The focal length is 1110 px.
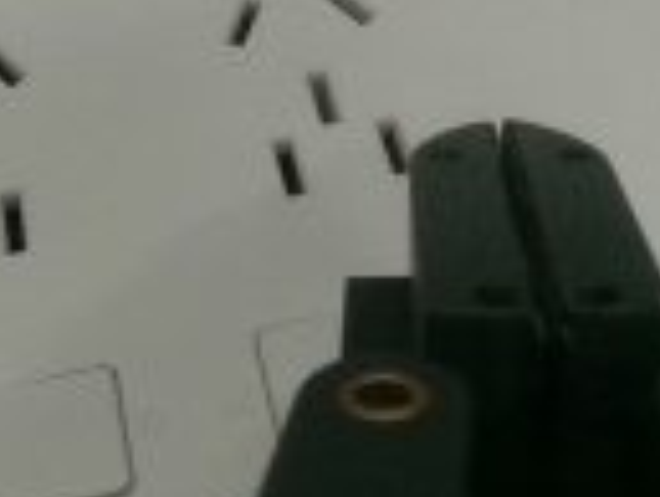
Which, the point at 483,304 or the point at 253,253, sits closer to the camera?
the point at 483,304

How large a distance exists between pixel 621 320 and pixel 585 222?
0.012 metres

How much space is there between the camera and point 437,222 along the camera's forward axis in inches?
3.49

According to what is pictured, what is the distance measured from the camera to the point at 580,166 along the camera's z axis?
9.5 centimetres

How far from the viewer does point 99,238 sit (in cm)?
12.4

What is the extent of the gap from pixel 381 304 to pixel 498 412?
0.045ft

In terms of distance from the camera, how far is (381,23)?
0.462 ft

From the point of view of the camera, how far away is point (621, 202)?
0.294ft

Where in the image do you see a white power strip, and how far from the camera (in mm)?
(69, 207), 126 mm

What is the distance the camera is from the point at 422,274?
0.272 feet

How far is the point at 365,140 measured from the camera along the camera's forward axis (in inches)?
5.17

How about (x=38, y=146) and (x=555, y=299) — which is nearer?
(x=555, y=299)

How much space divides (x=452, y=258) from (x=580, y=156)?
2.0 cm

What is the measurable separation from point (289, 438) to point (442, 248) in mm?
23

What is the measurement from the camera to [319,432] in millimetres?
70

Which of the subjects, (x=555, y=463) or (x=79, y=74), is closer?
(x=555, y=463)

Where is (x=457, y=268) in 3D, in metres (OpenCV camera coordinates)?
(0.010, 0.001, 0.083)

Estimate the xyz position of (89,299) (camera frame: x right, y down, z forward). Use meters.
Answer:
(-0.025, 0.005, 0.120)
